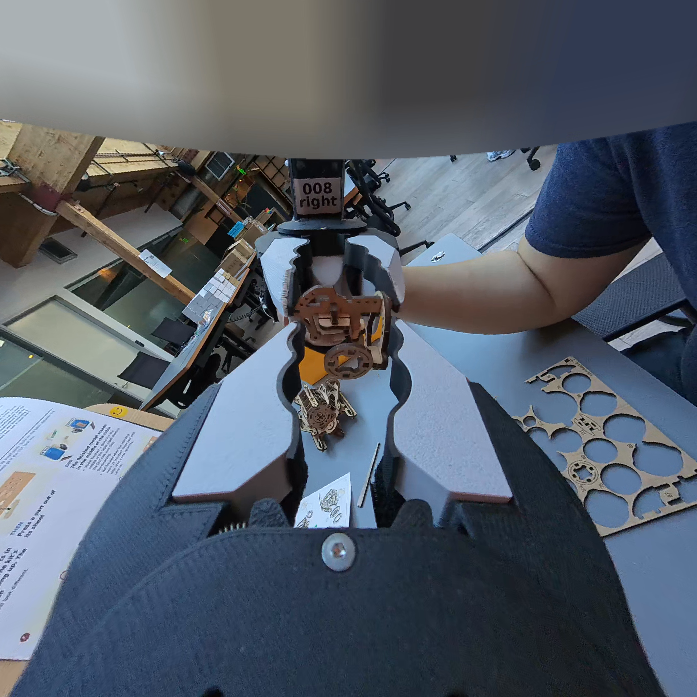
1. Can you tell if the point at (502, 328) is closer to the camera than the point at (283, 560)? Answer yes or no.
No
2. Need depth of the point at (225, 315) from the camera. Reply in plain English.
The depth is 125.7 inches.
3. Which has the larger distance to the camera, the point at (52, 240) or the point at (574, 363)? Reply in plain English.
The point at (52, 240), by depth.
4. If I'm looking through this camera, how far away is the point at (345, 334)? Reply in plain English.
5.6 inches.
